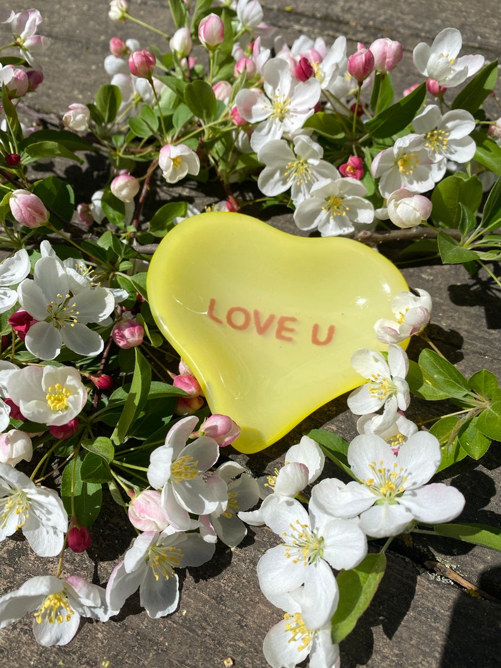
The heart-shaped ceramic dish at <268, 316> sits 29 centimetres from the camera.
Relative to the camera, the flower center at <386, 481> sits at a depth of 24 centimetres.
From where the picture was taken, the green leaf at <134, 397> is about 25 centimetres away.
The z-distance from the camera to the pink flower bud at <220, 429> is 25 centimetres.
